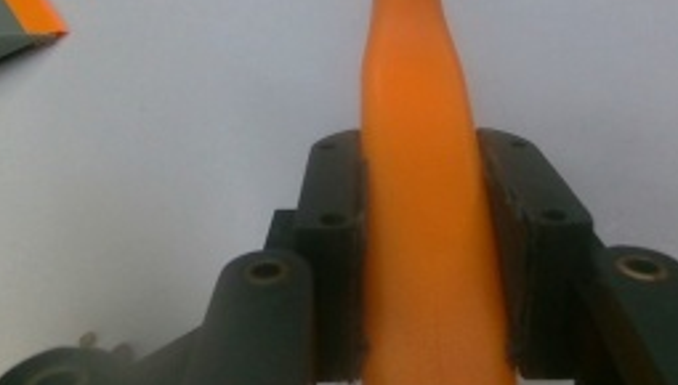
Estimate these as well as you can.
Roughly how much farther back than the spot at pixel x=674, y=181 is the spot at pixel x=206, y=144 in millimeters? ~37 mm.
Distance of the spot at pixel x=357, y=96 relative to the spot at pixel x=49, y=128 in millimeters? ~129 mm.
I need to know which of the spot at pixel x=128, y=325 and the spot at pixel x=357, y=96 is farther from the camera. The spot at pixel x=357, y=96.
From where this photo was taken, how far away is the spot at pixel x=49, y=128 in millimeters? ~243 mm.
